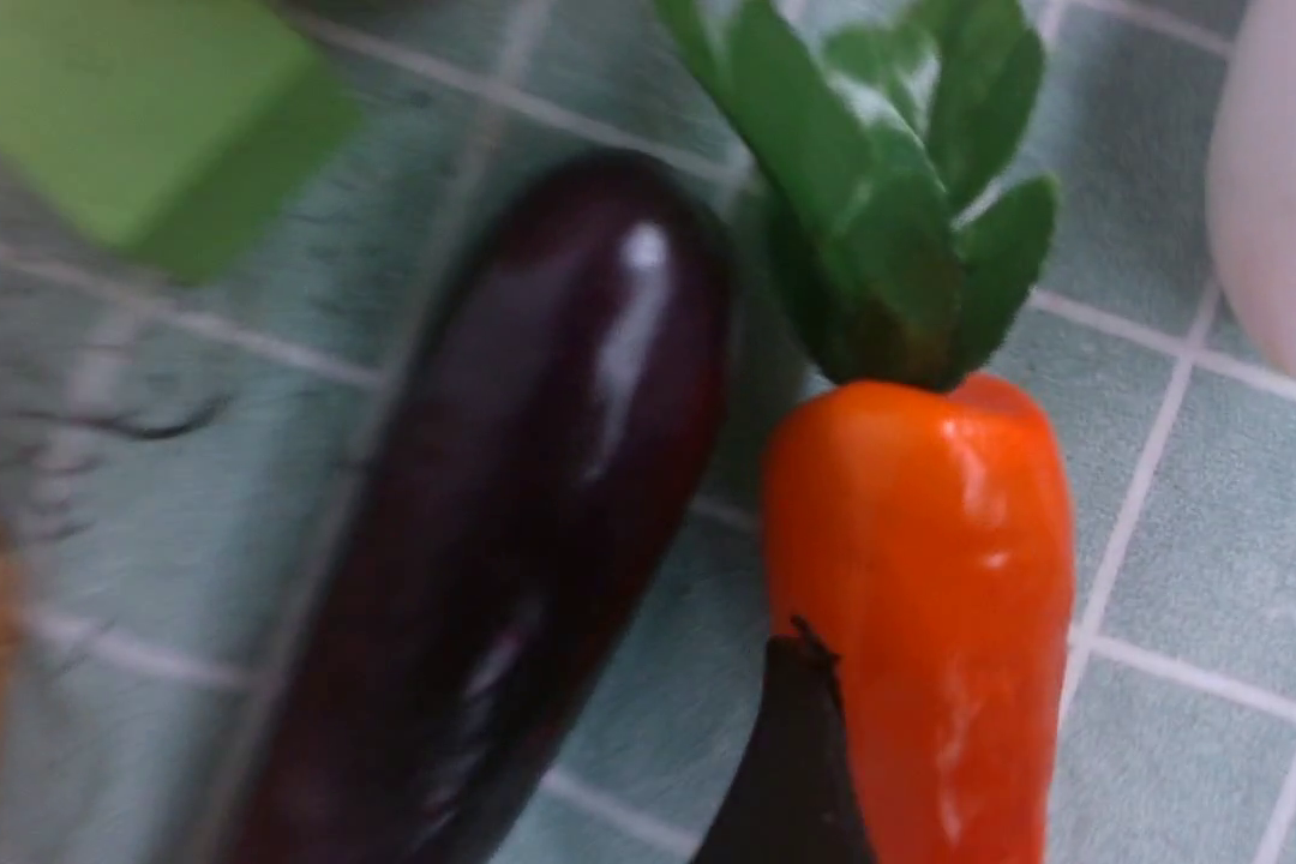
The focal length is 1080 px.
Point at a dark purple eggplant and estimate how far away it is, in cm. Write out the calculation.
Pixel: (528, 479)
Edge pixels: (364, 482), (643, 593)
Span in pixels = √((643 − 364)² + (593 − 482)²) = 300 px
Real span ≈ 3.9 cm
Distance from the camera = focal length × real span / span in pixels = 1080 × 3.9 / 300 = 14.0 cm
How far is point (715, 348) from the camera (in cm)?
13.8
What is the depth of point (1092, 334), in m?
0.17
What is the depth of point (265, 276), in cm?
16.4
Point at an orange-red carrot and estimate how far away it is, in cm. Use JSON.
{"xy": [925, 577], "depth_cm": 12.3}
